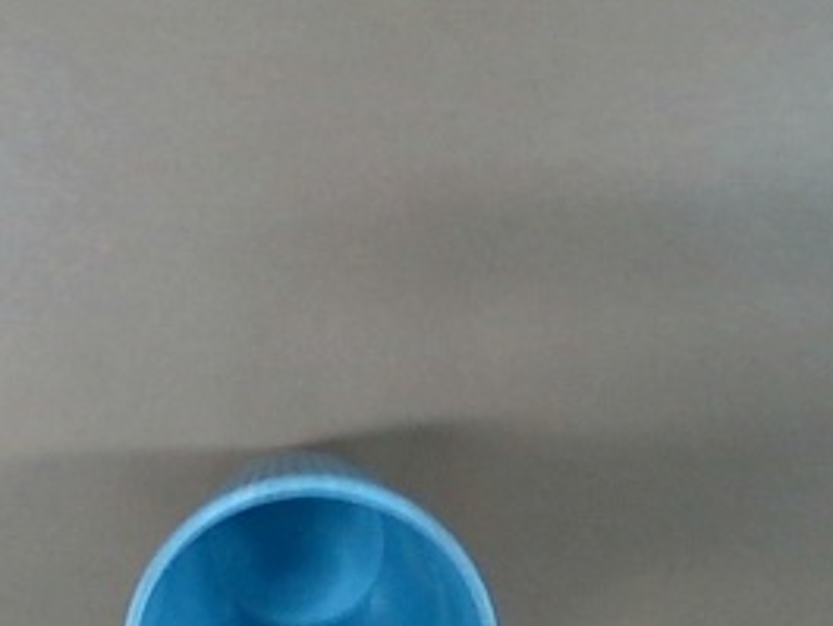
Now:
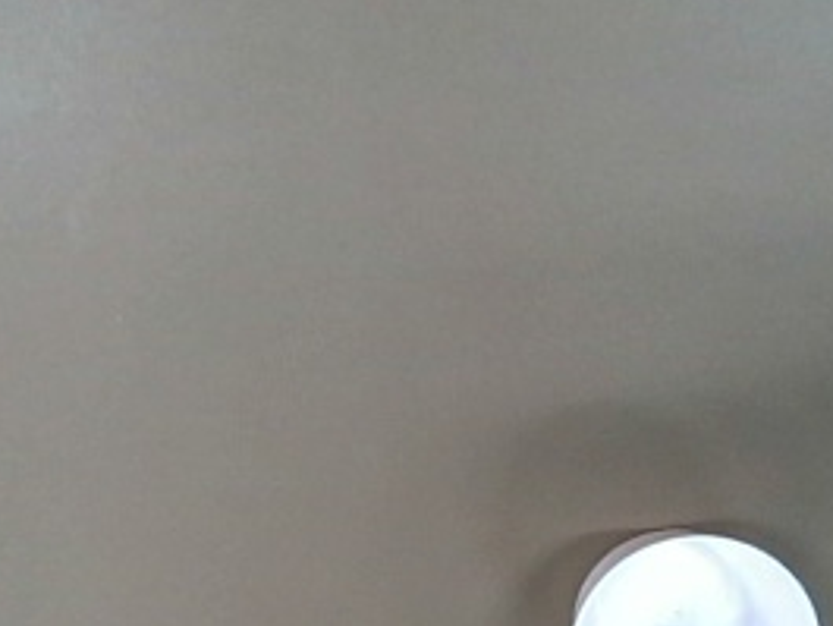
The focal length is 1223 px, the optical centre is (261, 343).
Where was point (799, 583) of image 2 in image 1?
out of view
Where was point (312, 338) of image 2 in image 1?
out of view
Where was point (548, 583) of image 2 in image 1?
out of view
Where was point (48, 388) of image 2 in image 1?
out of view
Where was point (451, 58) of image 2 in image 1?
[621, 515]
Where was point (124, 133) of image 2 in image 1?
[96, 614]
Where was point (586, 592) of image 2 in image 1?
out of view
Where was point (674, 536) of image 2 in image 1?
out of view
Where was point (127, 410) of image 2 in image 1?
out of view
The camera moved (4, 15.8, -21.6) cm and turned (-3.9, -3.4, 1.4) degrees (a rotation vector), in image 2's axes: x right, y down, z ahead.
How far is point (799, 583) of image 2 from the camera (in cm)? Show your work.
Same point in image 1: out of view, so can't triangulate
Estimated depth ≈ 61.3 cm
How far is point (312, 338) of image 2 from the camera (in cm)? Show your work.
Same point in image 1: out of view, so can't triangulate
Estimated depth ≈ 60.2 cm
